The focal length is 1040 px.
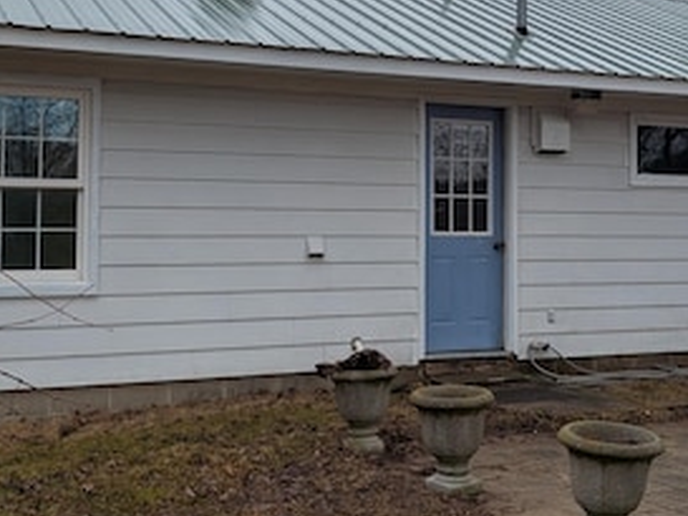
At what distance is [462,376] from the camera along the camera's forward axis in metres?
8.77

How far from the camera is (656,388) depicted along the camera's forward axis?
29.2ft

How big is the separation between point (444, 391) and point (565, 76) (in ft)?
11.7

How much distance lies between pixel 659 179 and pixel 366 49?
3.35 metres

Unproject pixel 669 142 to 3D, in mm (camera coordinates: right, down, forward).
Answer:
(3069, -1093, 9564)

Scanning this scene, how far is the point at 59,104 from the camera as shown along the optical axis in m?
7.63

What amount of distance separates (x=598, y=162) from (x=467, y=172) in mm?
1268

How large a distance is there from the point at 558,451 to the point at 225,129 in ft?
11.4

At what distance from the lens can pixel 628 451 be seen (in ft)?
14.4

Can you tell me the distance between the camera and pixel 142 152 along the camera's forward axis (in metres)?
7.79

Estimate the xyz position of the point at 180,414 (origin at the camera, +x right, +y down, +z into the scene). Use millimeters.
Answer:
(-1176, 1126, 7691)

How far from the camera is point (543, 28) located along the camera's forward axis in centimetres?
983

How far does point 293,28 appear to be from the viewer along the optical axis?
26.3ft

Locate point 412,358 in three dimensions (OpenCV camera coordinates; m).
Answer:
(0.57, 0.83, 8.65)

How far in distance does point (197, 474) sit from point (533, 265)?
12.8 feet

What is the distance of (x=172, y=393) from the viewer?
26.1 ft

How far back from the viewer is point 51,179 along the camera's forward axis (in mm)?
7595

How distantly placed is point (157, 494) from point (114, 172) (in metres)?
2.69
